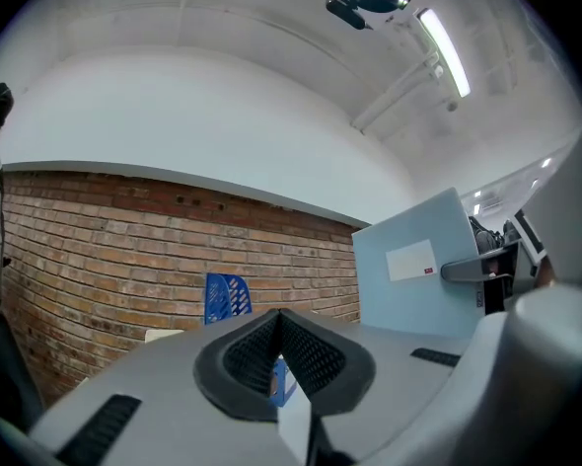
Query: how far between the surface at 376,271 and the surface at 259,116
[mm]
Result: 991 mm.
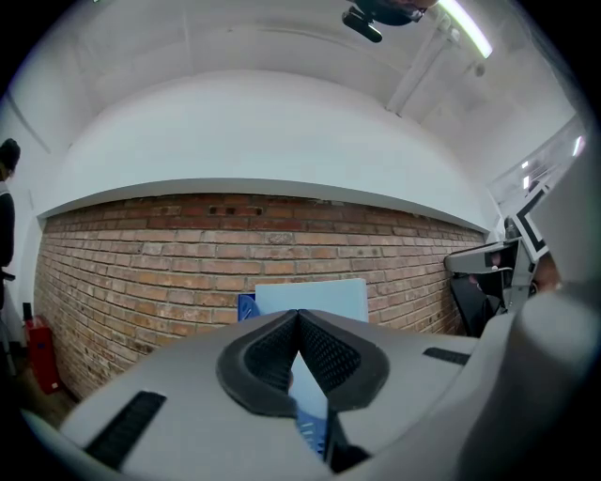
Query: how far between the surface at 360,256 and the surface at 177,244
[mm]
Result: 760 mm.
